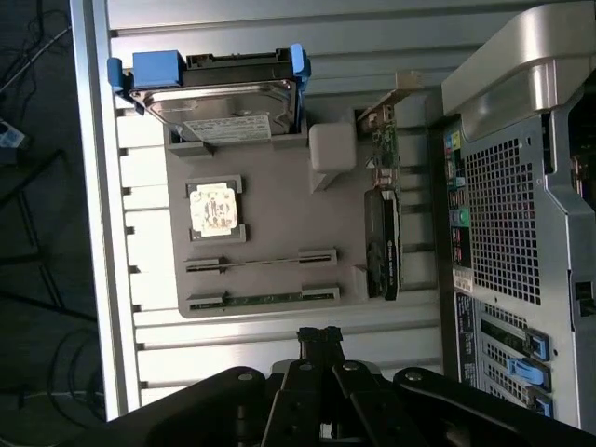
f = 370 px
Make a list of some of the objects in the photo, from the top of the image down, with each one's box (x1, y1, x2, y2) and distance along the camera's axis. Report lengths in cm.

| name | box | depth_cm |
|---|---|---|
| hard drive | [110, 44, 310, 145] | 21.5 |
| CPU processor | [189, 183, 238, 237] | 33.1 |

